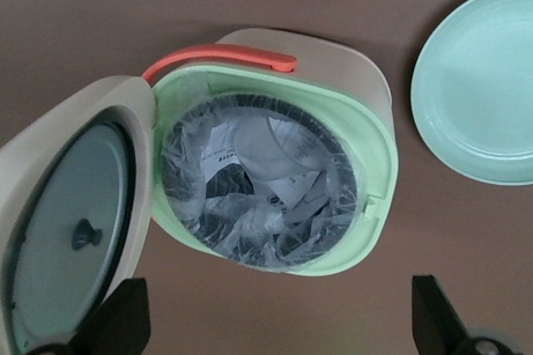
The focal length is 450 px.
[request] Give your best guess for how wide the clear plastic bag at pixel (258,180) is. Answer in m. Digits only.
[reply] 0.137
